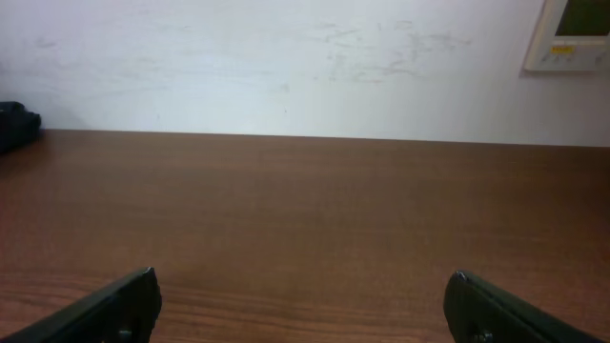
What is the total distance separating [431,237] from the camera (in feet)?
1.204

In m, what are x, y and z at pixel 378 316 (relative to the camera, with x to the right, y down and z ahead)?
(0.068, 0.131, 0.274)

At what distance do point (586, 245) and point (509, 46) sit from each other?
0.352m

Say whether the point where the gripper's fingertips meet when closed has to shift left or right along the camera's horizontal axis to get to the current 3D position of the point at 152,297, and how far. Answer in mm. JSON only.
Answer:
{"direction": "left", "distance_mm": 44}

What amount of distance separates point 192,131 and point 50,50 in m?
0.296

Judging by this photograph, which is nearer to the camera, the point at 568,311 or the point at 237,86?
the point at 568,311

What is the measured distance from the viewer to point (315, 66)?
57.0 centimetres

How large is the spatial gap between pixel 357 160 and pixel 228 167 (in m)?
0.223

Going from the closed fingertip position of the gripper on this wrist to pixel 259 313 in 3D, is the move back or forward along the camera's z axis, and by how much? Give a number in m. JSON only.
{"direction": "forward", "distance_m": 0.182}

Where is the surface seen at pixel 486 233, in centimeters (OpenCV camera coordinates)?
(22.5, 7.8, 37.4)

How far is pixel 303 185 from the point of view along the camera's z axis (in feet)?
1.547

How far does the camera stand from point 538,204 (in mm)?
427

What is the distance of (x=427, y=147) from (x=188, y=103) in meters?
0.478

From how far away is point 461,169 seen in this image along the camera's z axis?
0.520m

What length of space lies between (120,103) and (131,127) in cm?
5.2

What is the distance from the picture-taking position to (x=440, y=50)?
543 millimetres

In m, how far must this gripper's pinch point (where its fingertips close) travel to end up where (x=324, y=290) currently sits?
0.223

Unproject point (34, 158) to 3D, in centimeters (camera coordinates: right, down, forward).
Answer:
(-47.6, -2.1, 54.5)

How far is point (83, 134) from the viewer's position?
0.640 m

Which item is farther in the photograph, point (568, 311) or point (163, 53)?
point (163, 53)

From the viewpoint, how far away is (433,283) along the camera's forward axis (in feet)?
1.010

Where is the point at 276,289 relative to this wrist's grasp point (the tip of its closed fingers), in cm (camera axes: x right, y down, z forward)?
(-2.5, 8.1, 20.7)

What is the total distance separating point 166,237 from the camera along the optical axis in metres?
0.366

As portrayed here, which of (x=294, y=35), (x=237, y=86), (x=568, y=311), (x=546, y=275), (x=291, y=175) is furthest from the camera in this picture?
(x=237, y=86)

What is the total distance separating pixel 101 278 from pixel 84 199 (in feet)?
0.578

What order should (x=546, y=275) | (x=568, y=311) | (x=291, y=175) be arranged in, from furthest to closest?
(x=291, y=175), (x=546, y=275), (x=568, y=311)

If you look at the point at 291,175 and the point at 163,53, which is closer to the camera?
the point at 291,175
